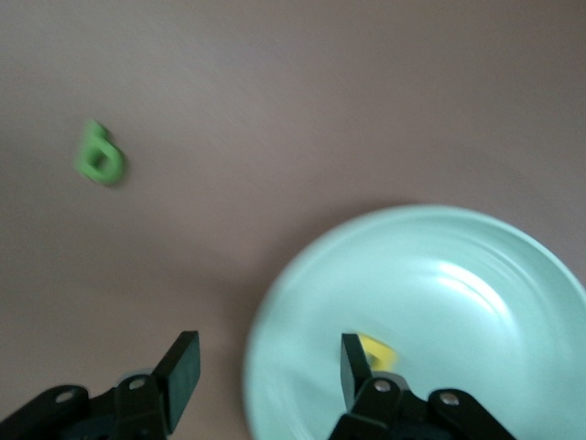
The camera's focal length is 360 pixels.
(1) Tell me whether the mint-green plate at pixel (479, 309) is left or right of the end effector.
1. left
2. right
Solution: 2
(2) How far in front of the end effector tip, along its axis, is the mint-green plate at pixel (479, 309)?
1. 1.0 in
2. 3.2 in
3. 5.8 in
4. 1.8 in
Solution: 4
